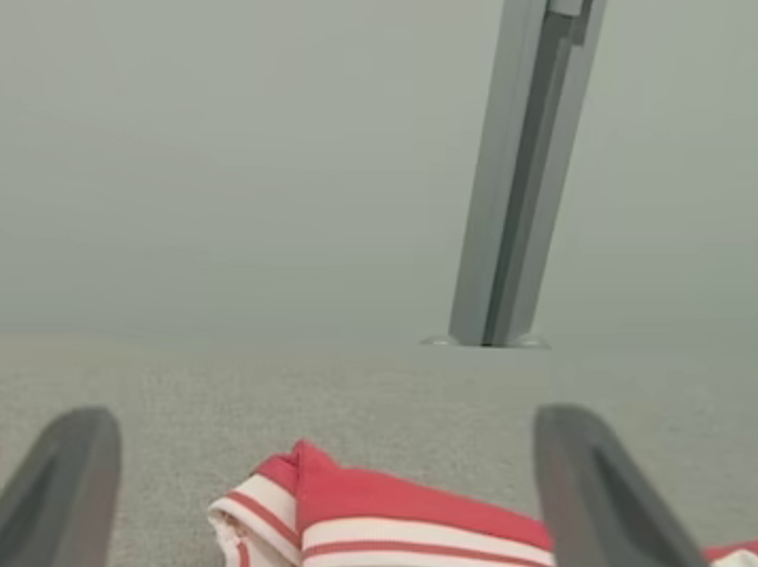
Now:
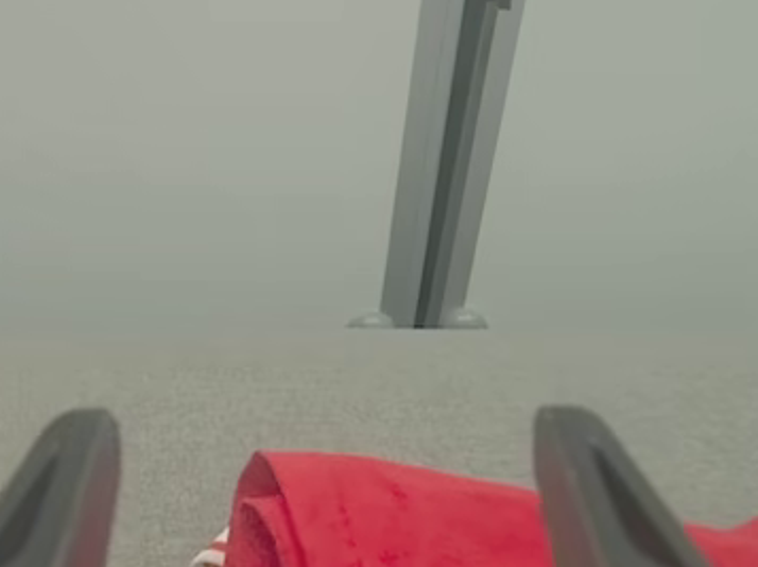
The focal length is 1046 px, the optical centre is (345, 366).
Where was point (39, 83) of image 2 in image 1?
[134, 106]
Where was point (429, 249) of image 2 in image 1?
[499, 273]
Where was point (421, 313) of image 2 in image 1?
[489, 333]
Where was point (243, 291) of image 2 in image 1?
[317, 309]
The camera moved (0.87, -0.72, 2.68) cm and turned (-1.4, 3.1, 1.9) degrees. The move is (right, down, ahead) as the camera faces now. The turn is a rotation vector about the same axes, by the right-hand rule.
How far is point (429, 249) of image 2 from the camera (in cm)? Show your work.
Same point in image 1: (499, 273)
Lens distortion: small
With the camera's turn undone = (499, 273) rotated by (1.4, -3.1, -1.9) degrees = (438, 244)
Parallax in x = 438 − 429 = 9 px, too small to triangulate
Depth by eye ≈ 77.9 cm
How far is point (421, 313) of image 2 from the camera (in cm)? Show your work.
Same point in image 1: (489, 333)
Lens distortion: small
With the camera's turn undone = (489, 333) rotated by (1.4, -3.1, -1.9) degrees = (430, 304)
Parallax in x = 430 − 421 = 9 px, too small to triangulate
Depth by eye ≈ 80.5 cm
